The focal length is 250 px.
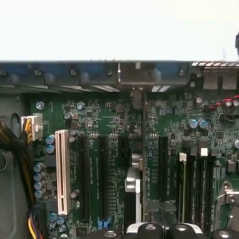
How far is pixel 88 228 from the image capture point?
0.264m

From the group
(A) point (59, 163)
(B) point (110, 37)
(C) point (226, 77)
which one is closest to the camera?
(B) point (110, 37)

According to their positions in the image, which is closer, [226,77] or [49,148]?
[226,77]

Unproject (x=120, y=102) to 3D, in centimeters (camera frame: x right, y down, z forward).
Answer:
(0.1, -1.7, 25.2)

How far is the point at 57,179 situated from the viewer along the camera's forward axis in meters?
0.251

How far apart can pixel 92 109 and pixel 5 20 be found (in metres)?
0.155

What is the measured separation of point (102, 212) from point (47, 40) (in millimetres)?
201

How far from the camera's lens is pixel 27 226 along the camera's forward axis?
264 mm

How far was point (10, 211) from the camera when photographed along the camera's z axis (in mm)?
238

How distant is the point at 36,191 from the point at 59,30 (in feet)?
0.659

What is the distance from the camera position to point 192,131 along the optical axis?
0.803ft

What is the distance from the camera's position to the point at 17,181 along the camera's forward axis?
0.250 metres

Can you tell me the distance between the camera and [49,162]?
0.259 m

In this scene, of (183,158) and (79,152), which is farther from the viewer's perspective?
(79,152)

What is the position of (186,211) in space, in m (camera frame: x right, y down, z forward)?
(0.070, 0.095, 0.245)

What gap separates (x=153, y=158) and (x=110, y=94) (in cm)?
7.9

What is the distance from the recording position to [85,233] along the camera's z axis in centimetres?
26.5

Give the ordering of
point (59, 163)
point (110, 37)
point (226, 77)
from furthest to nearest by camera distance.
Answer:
1. point (59, 163)
2. point (226, 77)
3. point (110, 37)

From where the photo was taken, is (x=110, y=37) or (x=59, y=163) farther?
(x=59, y=163)

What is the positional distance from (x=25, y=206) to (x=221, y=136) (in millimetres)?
215

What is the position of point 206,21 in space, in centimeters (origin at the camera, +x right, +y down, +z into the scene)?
(3.4, -3.9, 9.6)

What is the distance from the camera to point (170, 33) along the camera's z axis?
9.7cm

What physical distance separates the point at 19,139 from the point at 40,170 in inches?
2.41
